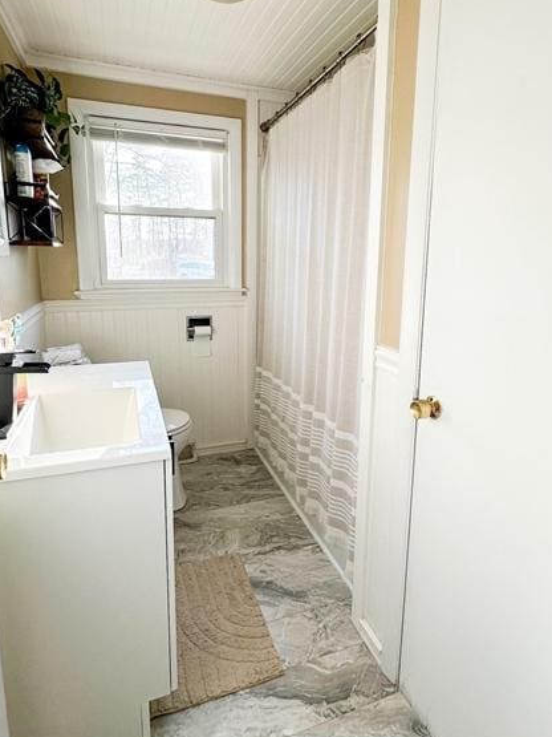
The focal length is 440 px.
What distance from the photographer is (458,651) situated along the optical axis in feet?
3.89

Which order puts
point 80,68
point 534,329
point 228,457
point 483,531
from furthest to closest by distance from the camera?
point 228,457, point 80,68, point 483,531, point 534,329

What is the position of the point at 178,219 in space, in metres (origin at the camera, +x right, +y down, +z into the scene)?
(-0.61, -0.94, 2.70)

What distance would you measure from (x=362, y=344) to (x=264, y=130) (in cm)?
178

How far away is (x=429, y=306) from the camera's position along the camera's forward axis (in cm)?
117

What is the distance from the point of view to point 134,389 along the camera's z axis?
1.70m

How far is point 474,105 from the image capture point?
3.13 feet

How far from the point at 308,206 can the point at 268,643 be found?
1836 mm

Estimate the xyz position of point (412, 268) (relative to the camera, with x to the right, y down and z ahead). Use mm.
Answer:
(390, -288, 1211)

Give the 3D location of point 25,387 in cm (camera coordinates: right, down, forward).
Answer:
(-86, 6, 156)

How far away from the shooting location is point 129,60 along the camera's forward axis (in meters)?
2.23

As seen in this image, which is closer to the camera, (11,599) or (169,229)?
(11,599)

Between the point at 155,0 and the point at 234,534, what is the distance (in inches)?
94.4

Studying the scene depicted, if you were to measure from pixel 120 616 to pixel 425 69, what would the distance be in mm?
1643

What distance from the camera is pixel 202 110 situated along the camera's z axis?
99.3 inches

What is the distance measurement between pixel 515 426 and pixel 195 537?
175 centimetres

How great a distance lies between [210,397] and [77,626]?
1895mm

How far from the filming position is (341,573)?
6.58 feet

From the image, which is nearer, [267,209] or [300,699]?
[300,699]

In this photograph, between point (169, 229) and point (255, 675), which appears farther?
point (169, 229)

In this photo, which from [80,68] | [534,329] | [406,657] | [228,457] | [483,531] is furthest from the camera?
[228,457]

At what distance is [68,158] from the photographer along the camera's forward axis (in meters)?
2.35

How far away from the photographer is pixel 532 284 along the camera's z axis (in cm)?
86
